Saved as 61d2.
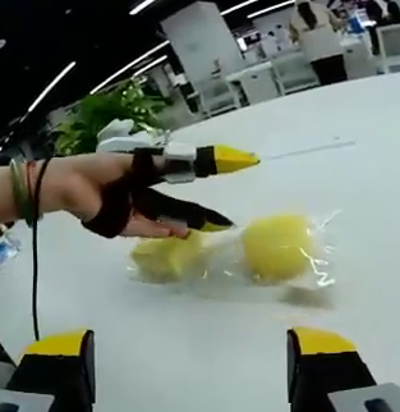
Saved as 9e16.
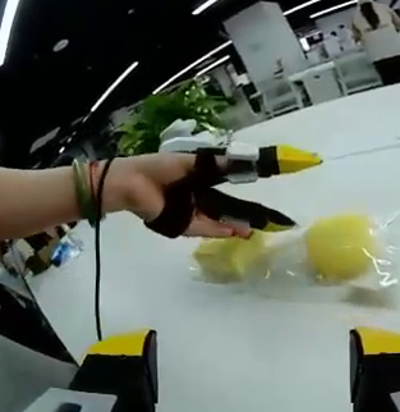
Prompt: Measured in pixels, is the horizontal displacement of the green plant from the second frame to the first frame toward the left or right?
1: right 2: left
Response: 2

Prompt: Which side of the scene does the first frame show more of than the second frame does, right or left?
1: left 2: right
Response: 2

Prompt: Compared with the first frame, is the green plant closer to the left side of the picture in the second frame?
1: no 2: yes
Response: 1

